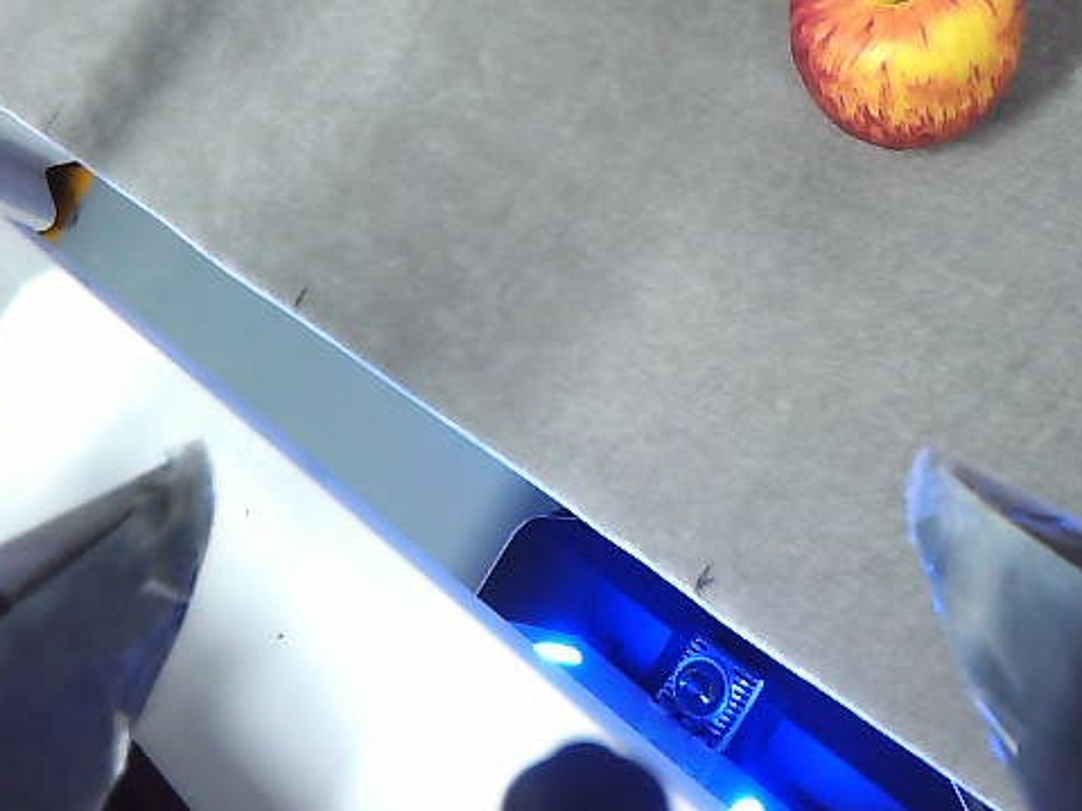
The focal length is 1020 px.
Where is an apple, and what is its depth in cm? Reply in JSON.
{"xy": [909, 19], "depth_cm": 29.7}
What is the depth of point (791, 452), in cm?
34.0
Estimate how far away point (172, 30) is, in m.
0.541
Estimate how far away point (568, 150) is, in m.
0.412
